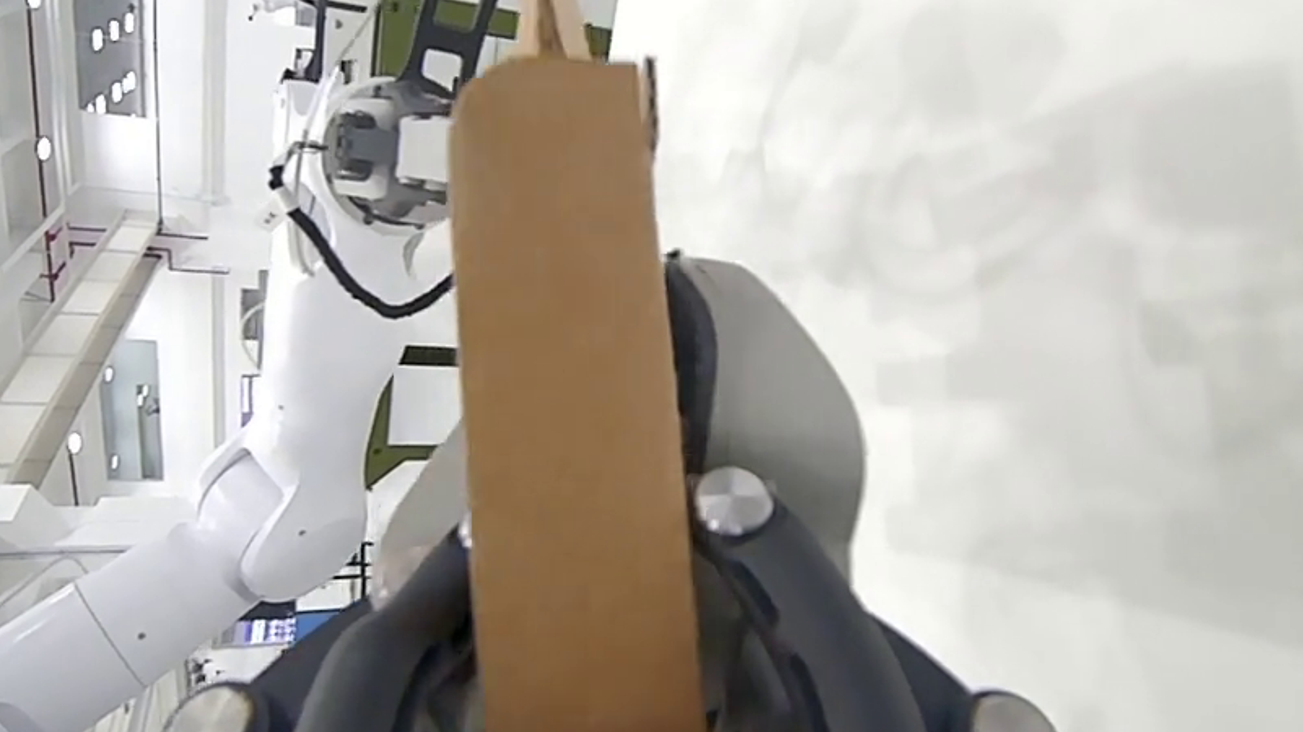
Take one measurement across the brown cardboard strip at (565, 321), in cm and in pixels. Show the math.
True size ≈ 2.3 cm
Edge pixels: (460, 332), (667, 311)
Apparent size = √((667 − 460)² + (332 − 311)²) = 208 px
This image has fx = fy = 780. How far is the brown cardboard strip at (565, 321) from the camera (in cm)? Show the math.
Distance from the camera = focal length × true size ÷ apparent size = 780 × 2.3 ÷ 208 = 8.6 cm
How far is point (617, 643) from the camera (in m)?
0.083
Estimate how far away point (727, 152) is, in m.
0.467
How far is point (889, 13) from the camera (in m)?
0.334
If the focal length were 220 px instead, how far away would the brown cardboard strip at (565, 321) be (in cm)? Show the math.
Distance from the camera = focal length × true size ÷ apparent size = 220 × 2.3 ÷ 208 = 2.4 cm
